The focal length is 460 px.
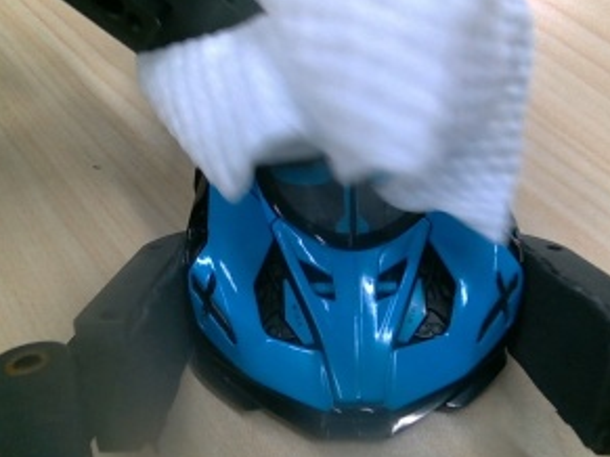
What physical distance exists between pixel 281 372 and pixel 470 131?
0.05 m

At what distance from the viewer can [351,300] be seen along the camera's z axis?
7.7cm

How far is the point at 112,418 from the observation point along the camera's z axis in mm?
60

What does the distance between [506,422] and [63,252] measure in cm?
11.0

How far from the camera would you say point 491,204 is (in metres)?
0.08

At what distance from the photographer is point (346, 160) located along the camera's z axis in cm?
7.4

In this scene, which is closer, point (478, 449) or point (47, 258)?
point (478, 449)

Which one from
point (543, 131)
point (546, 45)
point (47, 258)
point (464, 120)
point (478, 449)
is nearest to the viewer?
point (464, 120)

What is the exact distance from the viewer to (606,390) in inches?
2.40

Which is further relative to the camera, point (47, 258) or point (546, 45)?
point (546, 45)

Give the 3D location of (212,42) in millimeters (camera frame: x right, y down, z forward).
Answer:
(-17, -33, 82)

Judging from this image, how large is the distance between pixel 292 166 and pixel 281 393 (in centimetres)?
3.8

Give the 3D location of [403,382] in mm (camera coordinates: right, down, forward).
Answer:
(16, 25, 73)

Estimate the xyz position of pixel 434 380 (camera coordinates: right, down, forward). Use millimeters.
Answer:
(21, 25, 74)

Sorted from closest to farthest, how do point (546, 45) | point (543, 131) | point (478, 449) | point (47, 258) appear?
point (478, 449)
point (47, 258)
point (543, 131)
point (546, 45)

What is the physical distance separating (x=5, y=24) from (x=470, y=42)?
167 mm

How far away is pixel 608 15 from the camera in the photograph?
16.8 cm

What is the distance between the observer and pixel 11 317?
0.10m

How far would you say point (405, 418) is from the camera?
0.244 feet

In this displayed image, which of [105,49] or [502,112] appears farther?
[105,49]

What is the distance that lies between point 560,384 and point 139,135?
0.399 feet

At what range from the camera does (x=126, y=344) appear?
0.06 m
